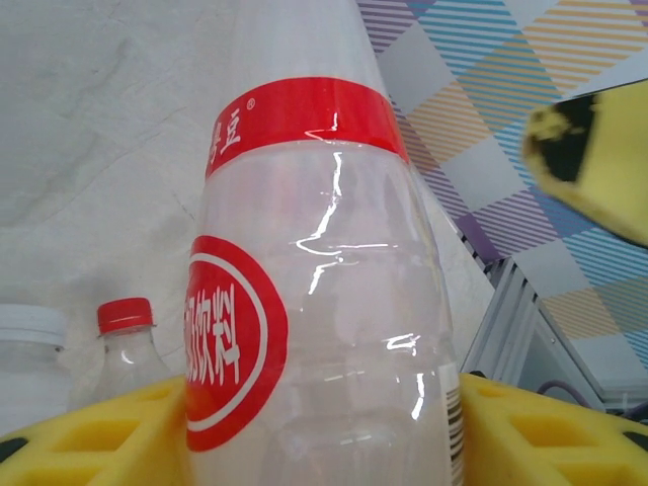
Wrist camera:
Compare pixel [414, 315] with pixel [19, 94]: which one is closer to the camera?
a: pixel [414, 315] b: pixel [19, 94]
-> a
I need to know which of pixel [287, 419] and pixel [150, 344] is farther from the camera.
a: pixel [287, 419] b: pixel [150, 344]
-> b
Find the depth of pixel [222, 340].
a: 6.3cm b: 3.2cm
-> a
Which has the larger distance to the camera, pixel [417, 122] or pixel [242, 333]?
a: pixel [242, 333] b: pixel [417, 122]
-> b
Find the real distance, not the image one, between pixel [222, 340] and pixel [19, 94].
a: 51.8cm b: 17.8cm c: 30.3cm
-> c
